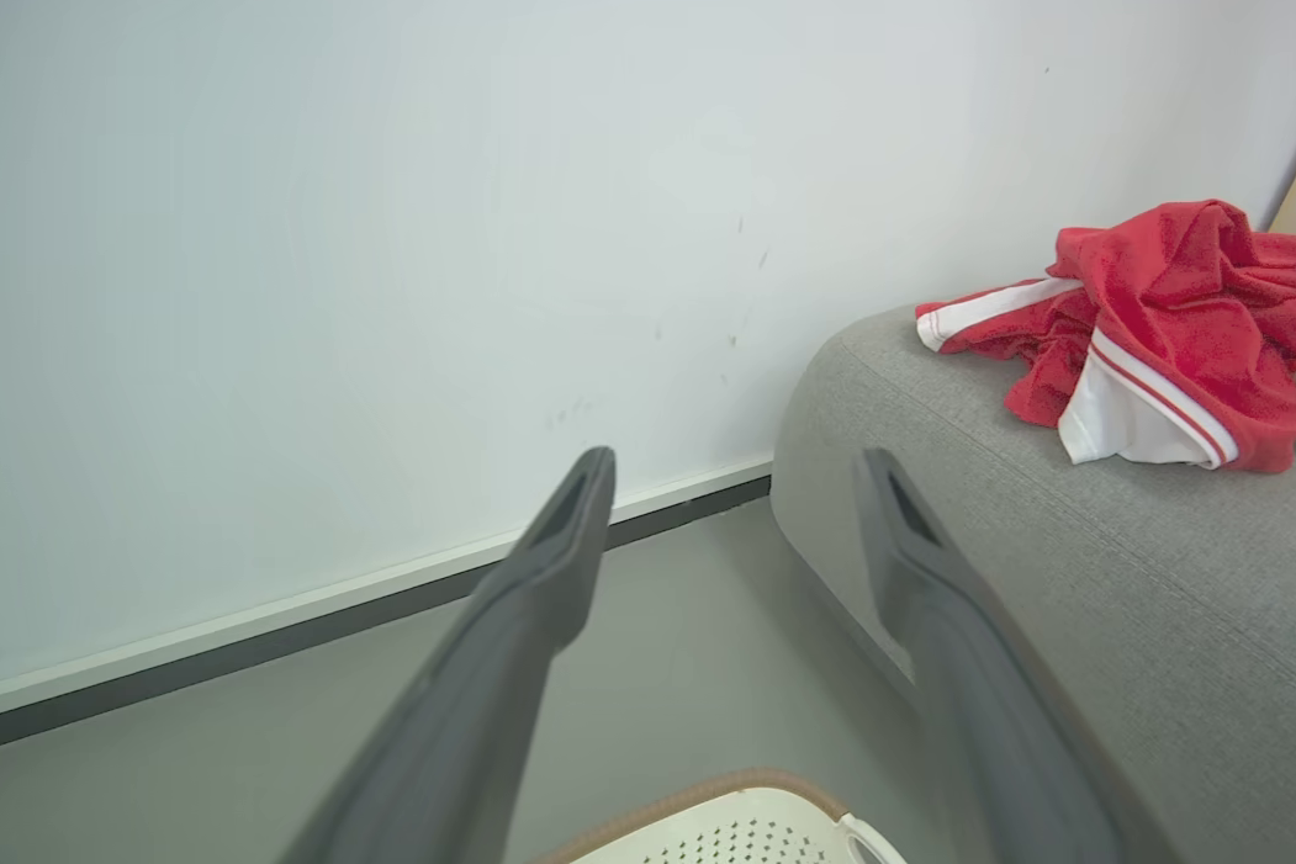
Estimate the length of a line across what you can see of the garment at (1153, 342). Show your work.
Real size ≈ 16.2 cm
Edges: (1147, 461), (1160, 206)
Size in the image = sqrt((1160 - 1147)^2 + (461 - 206)^2) = 255 px
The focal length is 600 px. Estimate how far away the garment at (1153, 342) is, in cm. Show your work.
Depth = focal length * real size / size in the image = 600 * 16.2 / 255 = 38.1 cm
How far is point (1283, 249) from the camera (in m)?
0.383
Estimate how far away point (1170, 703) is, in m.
0.342
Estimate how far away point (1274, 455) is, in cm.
36.8
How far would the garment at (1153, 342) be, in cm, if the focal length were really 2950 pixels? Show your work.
Depth = focal length * real size / size in the image = 2950 * 16.2 / 255 = 187.4 cm
